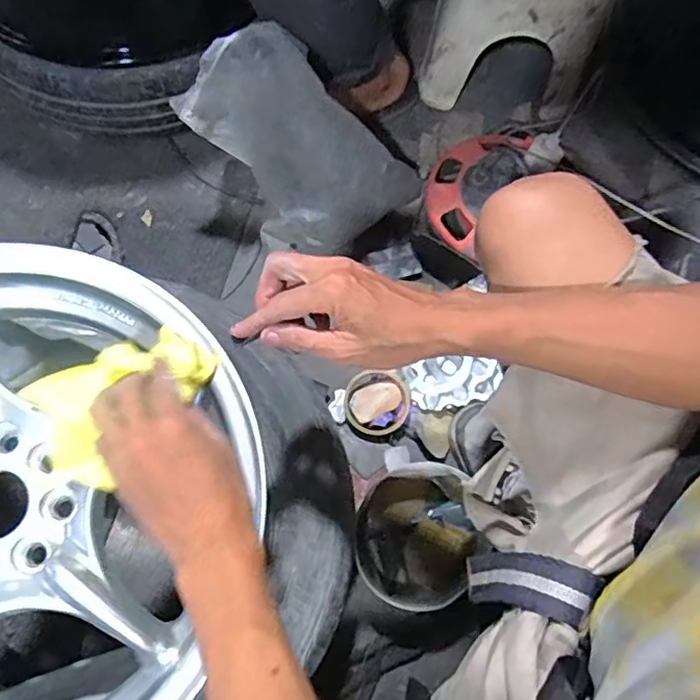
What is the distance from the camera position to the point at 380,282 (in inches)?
17.27

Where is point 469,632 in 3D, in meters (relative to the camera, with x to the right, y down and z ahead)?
(0.138, 0.328, 0.677)

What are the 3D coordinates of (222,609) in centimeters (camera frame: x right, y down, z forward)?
(-7.4, 15.0, 33.1)

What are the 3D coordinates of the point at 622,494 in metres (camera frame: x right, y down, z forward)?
(0.198, 0.106, 0.439)

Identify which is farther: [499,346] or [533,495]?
[533,495]

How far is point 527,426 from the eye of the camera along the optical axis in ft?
1.686

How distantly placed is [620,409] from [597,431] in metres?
0.026

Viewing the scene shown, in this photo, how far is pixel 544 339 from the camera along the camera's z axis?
16.23 inches

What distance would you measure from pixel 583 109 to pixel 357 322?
28.04 inches

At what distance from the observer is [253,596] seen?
1.096 ft

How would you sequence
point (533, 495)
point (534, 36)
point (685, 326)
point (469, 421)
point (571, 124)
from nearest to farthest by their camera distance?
point (685, 326) → point (533, 495) → point (469, 421) → point (534, 36) → point (571, 124)

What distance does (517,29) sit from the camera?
0.849 m

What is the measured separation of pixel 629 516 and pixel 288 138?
0.552 meters

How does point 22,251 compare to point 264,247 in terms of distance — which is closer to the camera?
point 22,251

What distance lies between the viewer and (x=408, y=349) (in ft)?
1.414

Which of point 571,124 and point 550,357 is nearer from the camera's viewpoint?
point 550,357

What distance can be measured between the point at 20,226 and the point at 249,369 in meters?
0.455

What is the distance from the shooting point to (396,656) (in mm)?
682

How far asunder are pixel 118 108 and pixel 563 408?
0.700 metres

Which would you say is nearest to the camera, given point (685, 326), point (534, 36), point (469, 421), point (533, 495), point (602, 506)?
point (685, 326)

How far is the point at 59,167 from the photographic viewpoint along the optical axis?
89.4cm

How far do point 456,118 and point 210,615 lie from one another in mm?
823

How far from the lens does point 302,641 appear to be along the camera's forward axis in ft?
1.762
